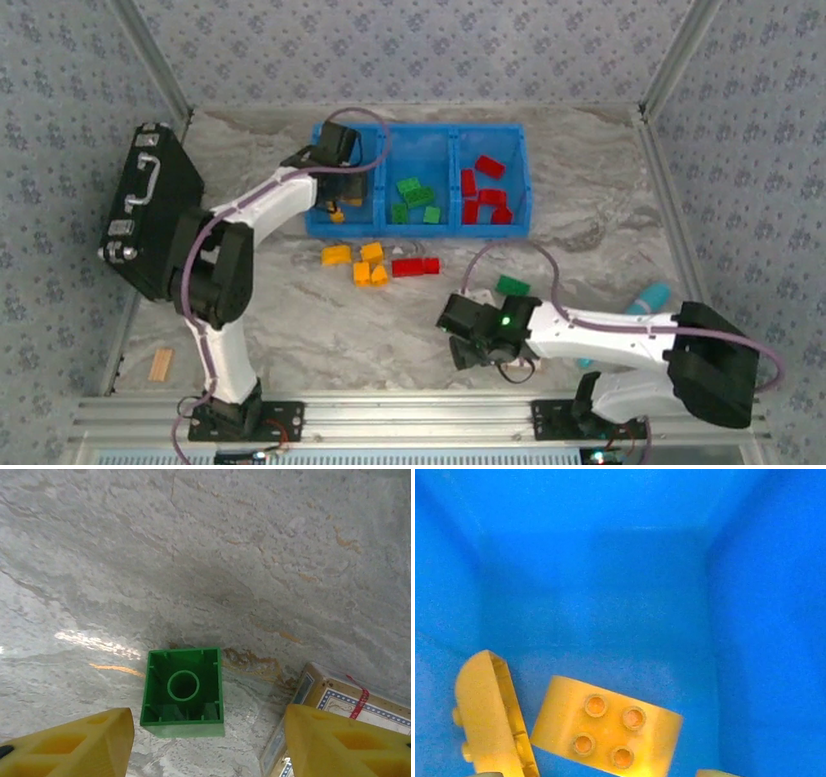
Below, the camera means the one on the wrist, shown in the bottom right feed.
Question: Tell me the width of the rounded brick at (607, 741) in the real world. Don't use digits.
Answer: Three centimetres

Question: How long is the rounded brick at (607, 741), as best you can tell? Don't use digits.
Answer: Six centimetres

